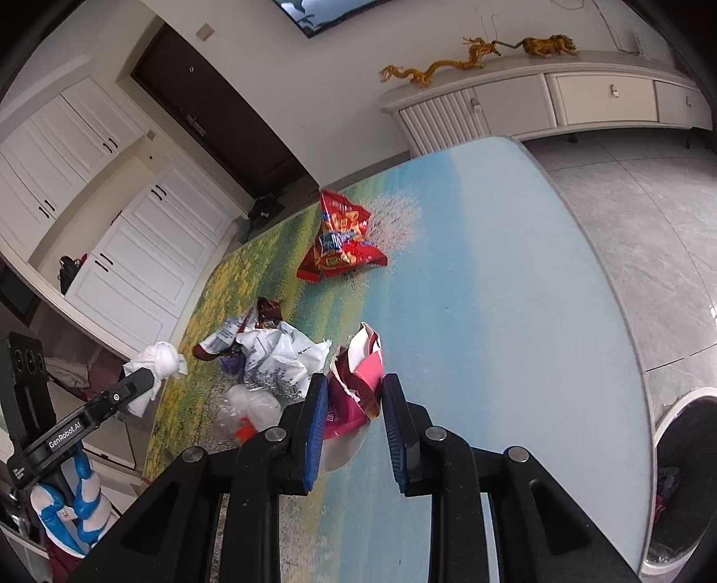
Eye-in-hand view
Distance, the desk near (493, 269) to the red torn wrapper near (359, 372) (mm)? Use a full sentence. As the crow flies, the desk near (493, 269) to the red torn wrapper near (359, 372) is 125 mm.
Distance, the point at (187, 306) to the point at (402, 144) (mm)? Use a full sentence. As the crow flies, the point at (187, 306) to the point at (402, 144) is 1780 mm.
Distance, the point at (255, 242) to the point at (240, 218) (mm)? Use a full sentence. As the crow flies, the point at (255, 242) to the point at (240, 218) is 2085 mm.
